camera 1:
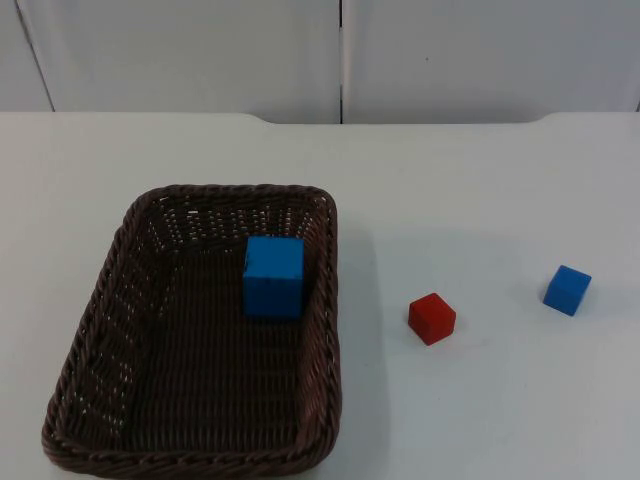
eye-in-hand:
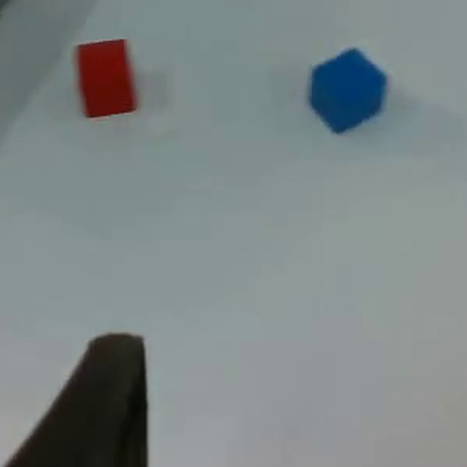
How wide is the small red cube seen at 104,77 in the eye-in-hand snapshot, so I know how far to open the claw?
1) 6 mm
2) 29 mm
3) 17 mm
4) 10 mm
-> 2
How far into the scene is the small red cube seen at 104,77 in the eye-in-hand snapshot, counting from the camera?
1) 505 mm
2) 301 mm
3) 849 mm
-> 1
